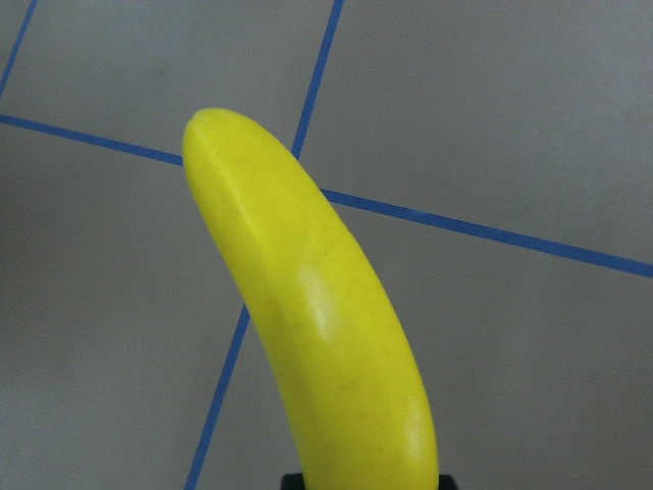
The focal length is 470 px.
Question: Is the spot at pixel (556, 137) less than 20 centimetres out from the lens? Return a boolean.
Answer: false

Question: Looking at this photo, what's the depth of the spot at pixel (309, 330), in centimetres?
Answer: 13.5 centimetres

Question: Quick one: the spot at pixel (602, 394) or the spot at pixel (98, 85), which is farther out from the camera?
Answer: the spot at pixel (98, 85)

